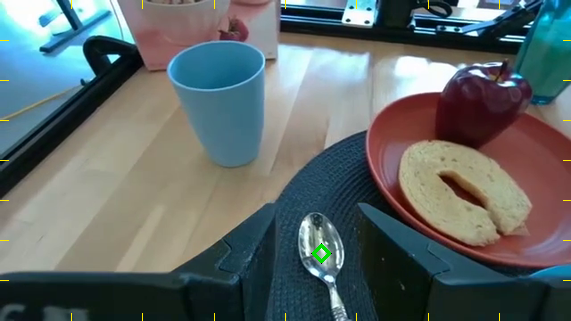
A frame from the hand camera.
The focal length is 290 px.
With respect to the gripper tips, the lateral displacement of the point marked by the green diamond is 1.4 cm right.
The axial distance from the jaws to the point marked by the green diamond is 8.1 cm.
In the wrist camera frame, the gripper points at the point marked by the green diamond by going down.
